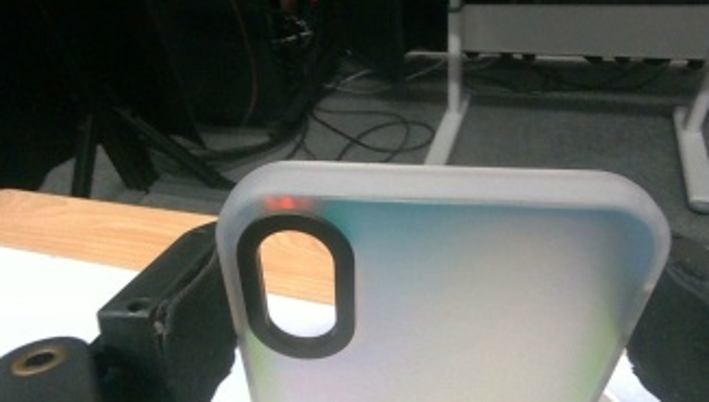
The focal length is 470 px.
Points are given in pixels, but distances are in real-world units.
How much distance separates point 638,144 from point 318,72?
117.1cm

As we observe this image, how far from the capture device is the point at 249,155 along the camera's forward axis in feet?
5.507

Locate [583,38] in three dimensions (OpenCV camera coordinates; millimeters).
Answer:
(688, -488, 1396)

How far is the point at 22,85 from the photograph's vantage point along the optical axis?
1302mm

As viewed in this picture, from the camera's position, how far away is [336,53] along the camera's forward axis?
2034 millimetres

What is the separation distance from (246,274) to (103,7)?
1.490 meters

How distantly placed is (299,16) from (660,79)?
137.4 centimetres

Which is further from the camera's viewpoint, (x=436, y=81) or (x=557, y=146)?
(x=436, y=81)

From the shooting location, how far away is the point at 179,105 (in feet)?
4.929

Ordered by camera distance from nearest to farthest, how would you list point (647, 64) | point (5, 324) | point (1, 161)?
point (5, 324), point (1, 161), point (647, 64)

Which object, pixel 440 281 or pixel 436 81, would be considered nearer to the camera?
pixel 440 281

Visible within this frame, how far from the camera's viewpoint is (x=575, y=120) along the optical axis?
1612mm

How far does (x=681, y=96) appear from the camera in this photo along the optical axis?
1632mm

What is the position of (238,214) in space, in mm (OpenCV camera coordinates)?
(-17, 2, 69)

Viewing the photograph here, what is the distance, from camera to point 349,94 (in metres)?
1.949

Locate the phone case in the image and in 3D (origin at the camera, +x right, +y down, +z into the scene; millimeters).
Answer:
(440,329), at (14, 21, 76)

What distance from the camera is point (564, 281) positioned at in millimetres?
70

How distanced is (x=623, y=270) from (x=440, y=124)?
1673 mm
